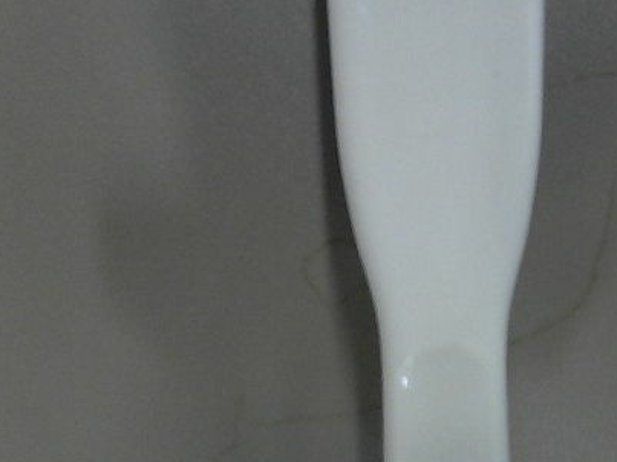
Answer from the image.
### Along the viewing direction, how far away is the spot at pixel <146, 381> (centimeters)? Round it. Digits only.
20

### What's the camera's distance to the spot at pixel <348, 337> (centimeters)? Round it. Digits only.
19

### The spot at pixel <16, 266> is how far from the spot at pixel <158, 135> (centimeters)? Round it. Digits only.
5

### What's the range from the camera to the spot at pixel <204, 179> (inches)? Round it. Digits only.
7

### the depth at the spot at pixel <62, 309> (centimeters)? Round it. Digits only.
20

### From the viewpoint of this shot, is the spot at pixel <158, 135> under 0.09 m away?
no

